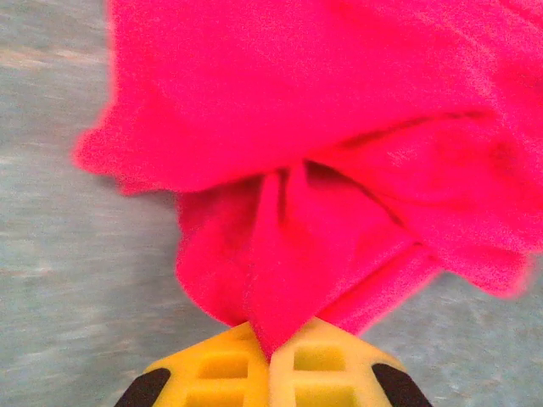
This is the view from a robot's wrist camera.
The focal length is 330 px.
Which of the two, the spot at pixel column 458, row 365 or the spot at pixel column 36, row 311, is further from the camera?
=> spot at pixel column 458, row 365
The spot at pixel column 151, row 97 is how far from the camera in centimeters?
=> 15.0
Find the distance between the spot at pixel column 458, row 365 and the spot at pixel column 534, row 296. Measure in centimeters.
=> 8.3
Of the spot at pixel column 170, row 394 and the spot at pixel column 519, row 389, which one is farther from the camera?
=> spot at pixel column 519, row 389
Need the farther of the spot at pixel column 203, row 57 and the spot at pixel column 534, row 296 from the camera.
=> spot at pixel column 534, row 296
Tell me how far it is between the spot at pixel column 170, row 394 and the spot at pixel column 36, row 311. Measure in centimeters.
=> 13.0
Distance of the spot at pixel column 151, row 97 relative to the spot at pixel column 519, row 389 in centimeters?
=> 29.6
